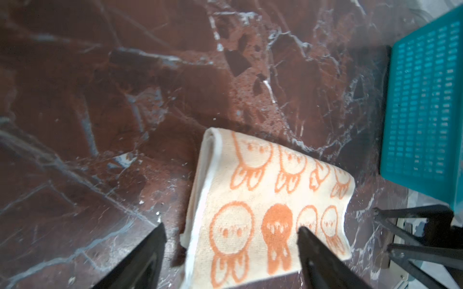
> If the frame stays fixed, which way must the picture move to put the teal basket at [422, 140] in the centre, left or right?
Left
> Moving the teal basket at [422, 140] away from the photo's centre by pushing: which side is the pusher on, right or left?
Left
